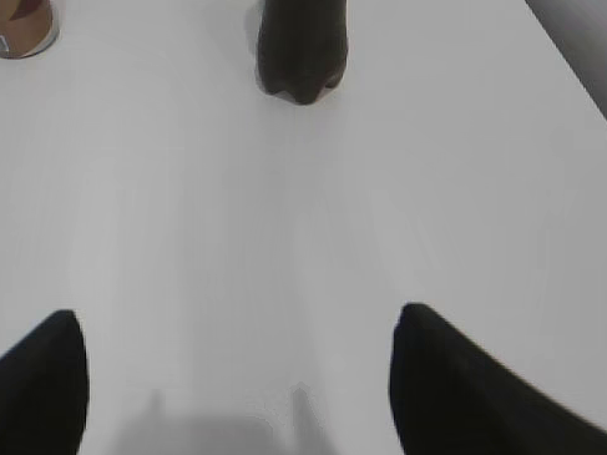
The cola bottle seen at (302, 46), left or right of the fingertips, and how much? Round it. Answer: Right by 4 cm.
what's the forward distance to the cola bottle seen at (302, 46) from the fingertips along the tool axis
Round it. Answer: Around 29 cm.
